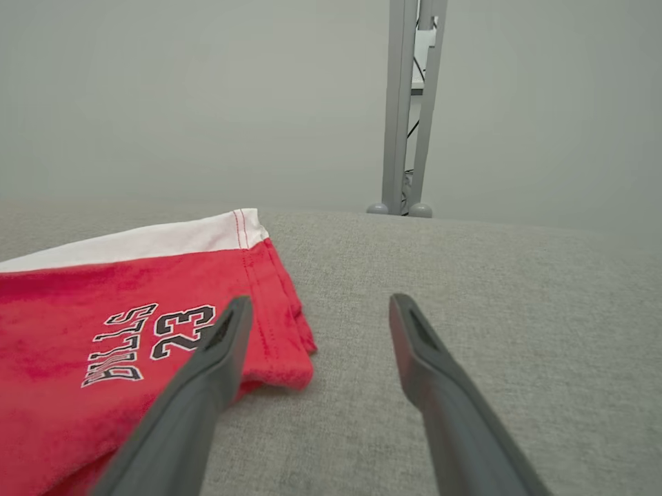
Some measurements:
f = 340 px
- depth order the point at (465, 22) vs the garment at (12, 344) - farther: The point at (465, 22).
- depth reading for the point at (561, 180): 52.9 cm.
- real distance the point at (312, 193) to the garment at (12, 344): 50.6 cm.
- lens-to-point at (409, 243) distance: 26.1 cm.
